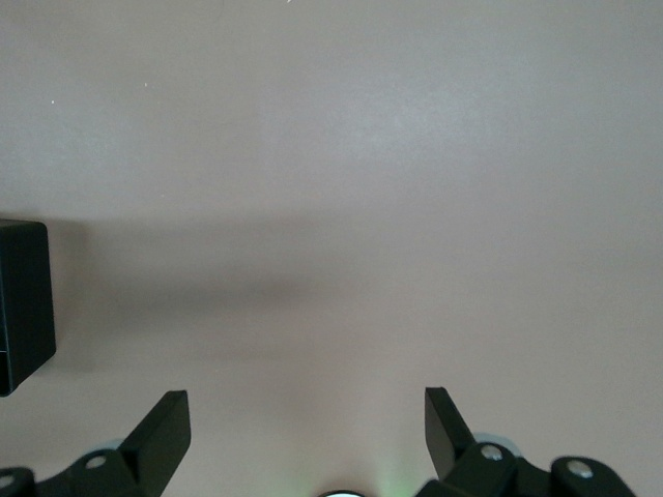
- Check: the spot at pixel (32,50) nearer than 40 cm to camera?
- No
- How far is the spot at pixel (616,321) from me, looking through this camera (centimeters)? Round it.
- About 62 cm.
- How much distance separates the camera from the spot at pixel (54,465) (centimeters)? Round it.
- Maybe 71 cm.
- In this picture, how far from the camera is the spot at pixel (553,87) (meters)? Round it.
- Roughly 0.55 m from the viewpoint.
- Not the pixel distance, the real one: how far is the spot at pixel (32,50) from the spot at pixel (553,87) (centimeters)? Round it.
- That's roughly 73 cm.
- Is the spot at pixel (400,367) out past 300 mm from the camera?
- Yes
